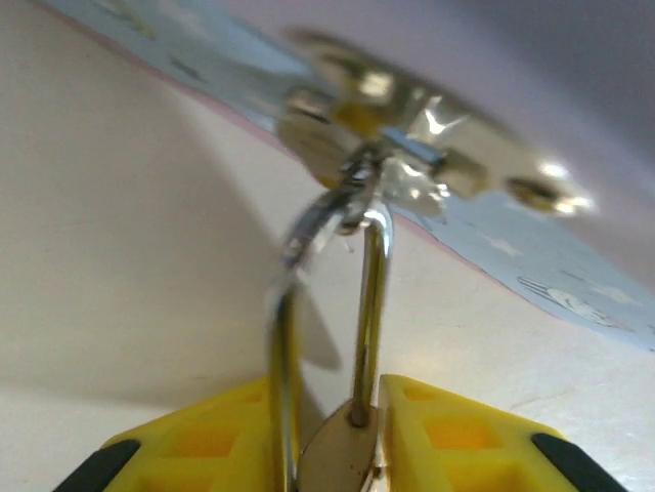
Between the surface at x=619, y=374 and the surface at x=251, y=194, what's the distance? Reply in plain English. Approximately 0.115 meters.
I'd like the distance from the camera to the table at pixel x=122, y=256. Reply in plain English. Maybe 0.083 meters.
From this vantage point, how far off is the surface at x=209, y=245? Reply in plain English. The depth is 0.087 meters.
Taking depth into account, what's the distance between the table at pixel x=122, y=256 and the surface at x=507, y=410? Reply in plain English. 0.104 meters or so.
Along the viewing direction, how far away is the surface at x=619, y=374? Reply in plain English. 0.115 meters.
